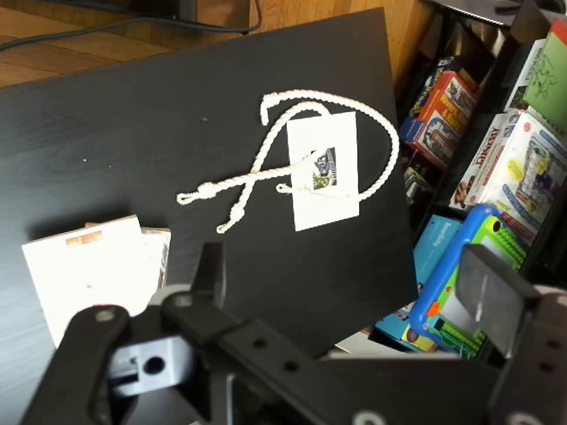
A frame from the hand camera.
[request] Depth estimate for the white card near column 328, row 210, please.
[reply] About 737 millimetres from the camera.
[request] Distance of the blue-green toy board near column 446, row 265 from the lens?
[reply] About 985 millimetres.
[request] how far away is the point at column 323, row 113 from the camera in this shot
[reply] Its depth is about 688 millimetres.
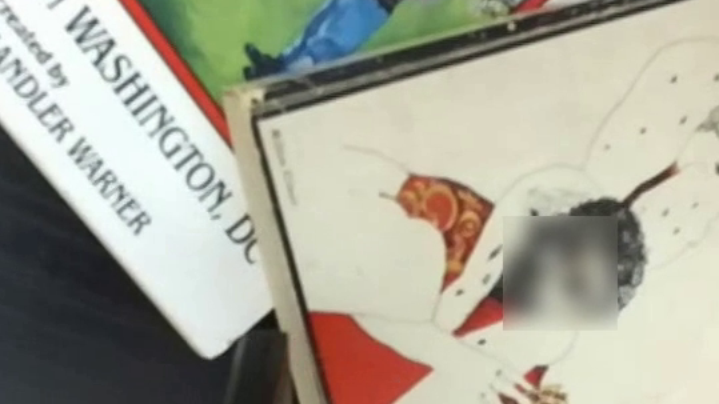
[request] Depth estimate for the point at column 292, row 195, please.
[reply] About 179 millimetres from the camera.
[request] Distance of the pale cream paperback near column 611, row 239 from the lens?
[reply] About 208 millimetres.
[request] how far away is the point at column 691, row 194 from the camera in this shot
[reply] Its depth is about 214 millimetres.
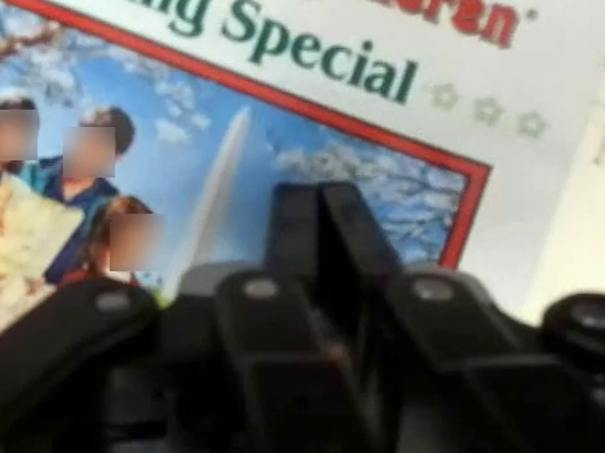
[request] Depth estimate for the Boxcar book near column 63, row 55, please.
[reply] About 162 millimetres from the camera.
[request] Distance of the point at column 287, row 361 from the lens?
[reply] About 108 millimetres.
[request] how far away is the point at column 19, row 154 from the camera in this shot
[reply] Its depth is about 159 millimetres.
